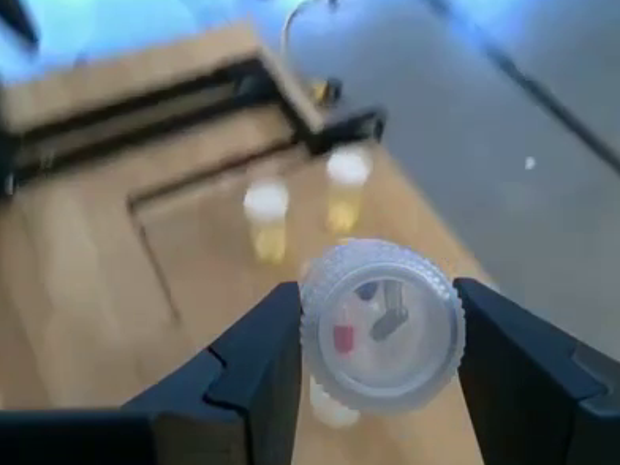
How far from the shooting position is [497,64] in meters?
2.06

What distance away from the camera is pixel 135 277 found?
0.52 m

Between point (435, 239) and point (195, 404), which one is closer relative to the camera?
point (195, 404)

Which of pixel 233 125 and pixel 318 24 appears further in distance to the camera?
pixel 318 24

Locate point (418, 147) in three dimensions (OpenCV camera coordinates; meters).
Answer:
(0.381, -0.297, 1.775)

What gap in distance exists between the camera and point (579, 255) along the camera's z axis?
1541 mm

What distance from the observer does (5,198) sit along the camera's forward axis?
56.2 centimetres

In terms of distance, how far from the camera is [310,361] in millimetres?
100

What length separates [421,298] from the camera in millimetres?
97

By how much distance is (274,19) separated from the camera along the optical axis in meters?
2.17

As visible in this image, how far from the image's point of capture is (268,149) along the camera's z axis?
613 millimetres

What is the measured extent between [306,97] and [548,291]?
1.12 metres

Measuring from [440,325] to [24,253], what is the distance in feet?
1.75

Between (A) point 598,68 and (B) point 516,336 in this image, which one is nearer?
(B) point 516,336

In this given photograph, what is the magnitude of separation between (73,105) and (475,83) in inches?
67.18

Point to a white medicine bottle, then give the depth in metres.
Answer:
(381, 325), 0.098 metres

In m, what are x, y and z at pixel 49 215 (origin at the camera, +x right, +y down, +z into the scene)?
(-0.276, -0.018, 0.555)

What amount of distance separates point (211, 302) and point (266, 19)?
2062 mm
